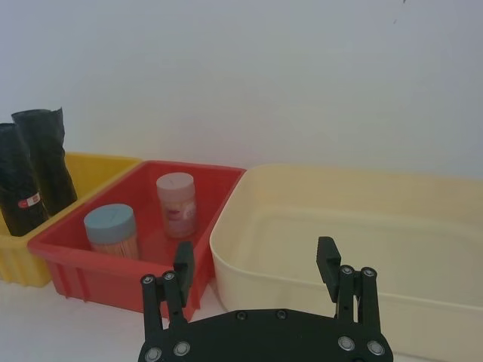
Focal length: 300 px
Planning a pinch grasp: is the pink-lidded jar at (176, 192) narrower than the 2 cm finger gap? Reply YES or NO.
NO
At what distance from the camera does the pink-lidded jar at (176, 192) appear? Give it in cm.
37.3 cm
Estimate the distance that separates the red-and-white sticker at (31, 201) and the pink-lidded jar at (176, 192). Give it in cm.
17.4 cm
